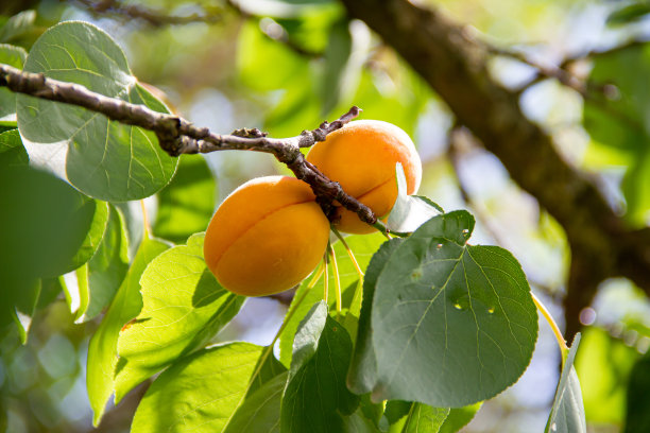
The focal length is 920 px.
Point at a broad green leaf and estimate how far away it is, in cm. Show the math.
Pixel: (449, 317)
Edges: (439, 406), (464, 211)
Size in the image = sqrt((464 - 439)^2 + (406 - 211)^2) = 197 px
Real size: about 6.8 cm
Distance from the camera = focal length * real size / size in the image = 920 * 6.8 / 197 = 31.8 cm
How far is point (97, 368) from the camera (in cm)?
41.2
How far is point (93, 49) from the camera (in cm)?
33.9
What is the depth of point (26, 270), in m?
0.26
